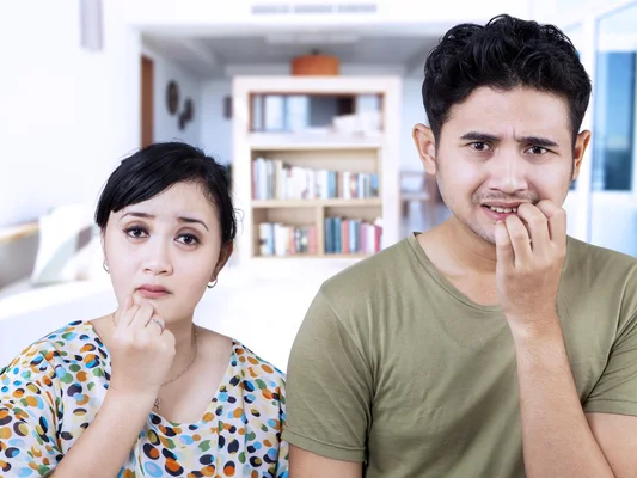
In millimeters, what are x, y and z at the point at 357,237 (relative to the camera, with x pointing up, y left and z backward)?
(16, -355, -6601)

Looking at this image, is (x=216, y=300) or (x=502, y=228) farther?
(x=216, y=300)

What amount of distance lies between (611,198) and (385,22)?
11.6 feet

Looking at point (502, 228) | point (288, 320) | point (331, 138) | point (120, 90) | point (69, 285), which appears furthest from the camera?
point (120, 90)

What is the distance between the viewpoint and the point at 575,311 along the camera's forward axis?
1152mm

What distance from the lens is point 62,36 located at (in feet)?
23.2

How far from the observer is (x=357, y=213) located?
675cm

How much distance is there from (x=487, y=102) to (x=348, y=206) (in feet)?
18.4

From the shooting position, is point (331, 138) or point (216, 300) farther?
point (331, 138)

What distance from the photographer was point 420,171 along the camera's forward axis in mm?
12711

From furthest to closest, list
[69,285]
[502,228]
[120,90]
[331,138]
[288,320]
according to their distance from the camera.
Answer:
[120,90] > [331,138] > [69,285] > [288,320] > [502,228]

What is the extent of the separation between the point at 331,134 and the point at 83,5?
9.89ft

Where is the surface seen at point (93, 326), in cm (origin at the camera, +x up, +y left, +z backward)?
(-13, 34, -112)

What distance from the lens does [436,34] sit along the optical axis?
937 cm

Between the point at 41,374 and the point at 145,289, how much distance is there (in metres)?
0.19

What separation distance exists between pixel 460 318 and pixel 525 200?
0.69 ft

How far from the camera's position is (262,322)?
4145 mm

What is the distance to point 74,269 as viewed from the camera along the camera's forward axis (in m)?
5.70

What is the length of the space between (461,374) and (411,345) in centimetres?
9

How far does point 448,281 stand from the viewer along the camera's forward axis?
1177 mm

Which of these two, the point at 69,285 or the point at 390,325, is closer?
the point at 390,325

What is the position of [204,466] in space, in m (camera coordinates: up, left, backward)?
(-0.33, 0.16, -1.06)

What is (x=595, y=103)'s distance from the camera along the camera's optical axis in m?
6.21
